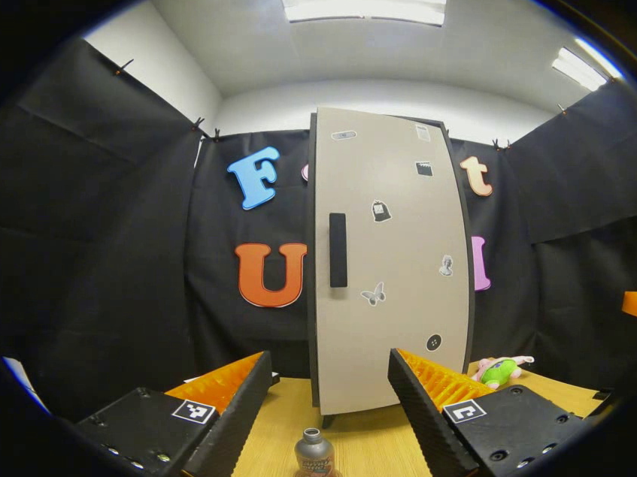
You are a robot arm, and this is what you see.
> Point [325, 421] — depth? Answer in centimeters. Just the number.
44.0
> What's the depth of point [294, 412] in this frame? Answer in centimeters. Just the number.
52.2
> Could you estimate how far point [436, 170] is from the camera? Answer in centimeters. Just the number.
50.8
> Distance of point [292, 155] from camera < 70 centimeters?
No
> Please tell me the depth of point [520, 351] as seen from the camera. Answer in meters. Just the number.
0.764
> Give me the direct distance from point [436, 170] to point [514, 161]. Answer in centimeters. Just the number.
86.7
